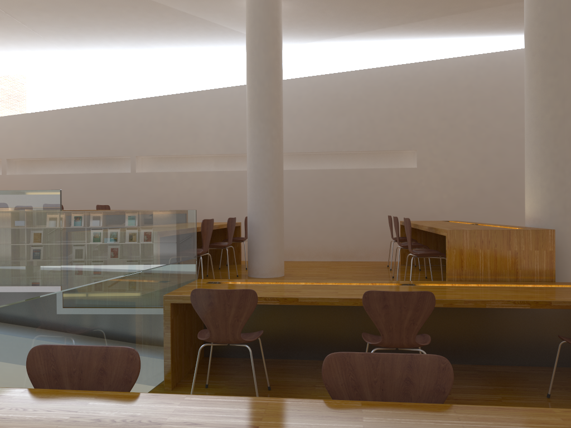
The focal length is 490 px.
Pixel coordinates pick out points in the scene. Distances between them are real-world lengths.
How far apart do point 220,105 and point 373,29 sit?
251 centimetres

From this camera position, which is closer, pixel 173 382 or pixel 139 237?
pixel 173 382

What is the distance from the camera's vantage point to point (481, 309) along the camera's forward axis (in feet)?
11.8

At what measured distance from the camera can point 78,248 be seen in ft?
12.9

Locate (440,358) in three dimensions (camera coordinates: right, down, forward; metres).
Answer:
(0.46, 0.43, 1.48)

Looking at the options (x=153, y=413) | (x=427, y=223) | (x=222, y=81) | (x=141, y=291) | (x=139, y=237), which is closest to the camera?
(x=153, y=413)

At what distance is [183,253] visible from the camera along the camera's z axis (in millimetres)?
3890

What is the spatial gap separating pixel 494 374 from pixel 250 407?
2.63 metres

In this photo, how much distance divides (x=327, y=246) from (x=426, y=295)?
4770 mm

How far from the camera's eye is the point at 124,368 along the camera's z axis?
62.6 inches

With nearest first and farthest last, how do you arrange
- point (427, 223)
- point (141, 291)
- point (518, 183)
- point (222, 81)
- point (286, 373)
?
point (141, 291)
point (286, 373)
point (427, 223)
point (518, 183)
point (222, 81)

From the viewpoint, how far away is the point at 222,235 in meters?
7.08

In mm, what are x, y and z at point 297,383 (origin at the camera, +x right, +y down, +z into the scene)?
(79, 1112, 3250)

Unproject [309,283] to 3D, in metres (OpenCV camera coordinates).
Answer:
(0.17, 0.51, 3.63)

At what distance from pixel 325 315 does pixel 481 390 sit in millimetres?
1173

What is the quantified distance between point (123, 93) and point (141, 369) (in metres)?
5.95

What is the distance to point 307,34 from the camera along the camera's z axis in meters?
6.95

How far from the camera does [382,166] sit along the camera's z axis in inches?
297

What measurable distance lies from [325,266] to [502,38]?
4.17 meters

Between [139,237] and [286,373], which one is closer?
[286,373]

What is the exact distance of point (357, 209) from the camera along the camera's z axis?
7.37 m

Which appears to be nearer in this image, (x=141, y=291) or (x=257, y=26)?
(x=141, y=291)

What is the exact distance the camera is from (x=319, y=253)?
293 inches
